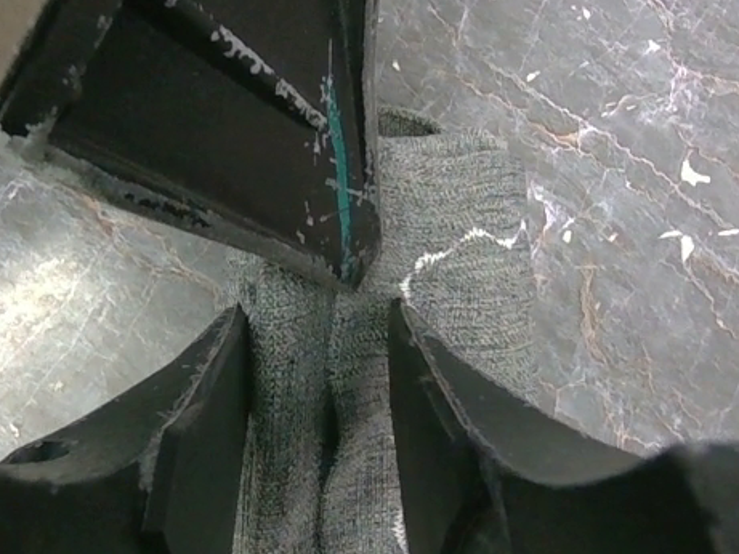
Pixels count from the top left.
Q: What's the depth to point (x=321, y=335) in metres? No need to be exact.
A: 0.18 meters
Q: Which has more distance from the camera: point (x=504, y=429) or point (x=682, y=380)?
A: point (x=682, y=380)
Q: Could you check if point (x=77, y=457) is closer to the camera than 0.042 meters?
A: no
